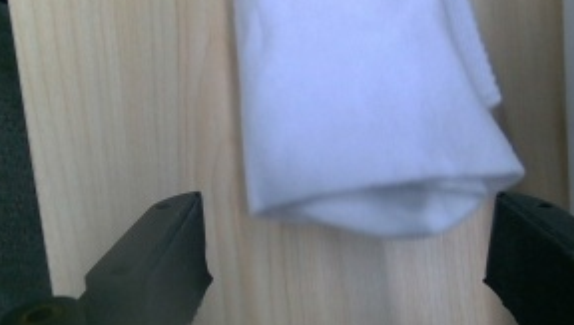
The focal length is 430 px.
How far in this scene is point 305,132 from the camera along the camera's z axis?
12.7 centimetres

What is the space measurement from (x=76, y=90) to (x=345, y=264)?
11.8 cm

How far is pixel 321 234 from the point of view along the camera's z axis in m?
0.163

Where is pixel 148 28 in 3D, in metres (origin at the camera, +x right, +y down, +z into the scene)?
(-0.050, -0.048, 0.162)

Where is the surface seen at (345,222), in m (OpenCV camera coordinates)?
(0.018, 0.018, 0.130)

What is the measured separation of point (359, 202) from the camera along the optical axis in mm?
128

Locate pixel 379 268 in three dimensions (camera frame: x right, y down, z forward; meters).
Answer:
(0.036, 0.041, 0.164)

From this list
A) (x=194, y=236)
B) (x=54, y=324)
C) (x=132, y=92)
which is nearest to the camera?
(x=54, y=324)

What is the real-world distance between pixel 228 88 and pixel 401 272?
96 millimetres

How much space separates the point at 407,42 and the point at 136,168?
104mm

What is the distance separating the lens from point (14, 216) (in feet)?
0.741

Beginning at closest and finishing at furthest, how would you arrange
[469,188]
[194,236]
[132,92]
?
[194,236] → [469,188] → [132,92]

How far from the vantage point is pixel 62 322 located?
6.4 cm

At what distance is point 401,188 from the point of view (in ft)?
0.416

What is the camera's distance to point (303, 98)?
0.129 m

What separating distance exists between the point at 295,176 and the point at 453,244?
7.8 centimetres

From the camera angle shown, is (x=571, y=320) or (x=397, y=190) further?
(x=397, y=190)

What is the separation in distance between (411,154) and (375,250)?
0.054 metres

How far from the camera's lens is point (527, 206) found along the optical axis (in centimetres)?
8.6

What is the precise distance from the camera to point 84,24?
0.162 meters

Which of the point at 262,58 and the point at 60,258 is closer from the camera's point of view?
the point at 262,58

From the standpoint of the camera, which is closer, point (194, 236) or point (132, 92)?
point (194, 236)

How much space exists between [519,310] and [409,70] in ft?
0.236
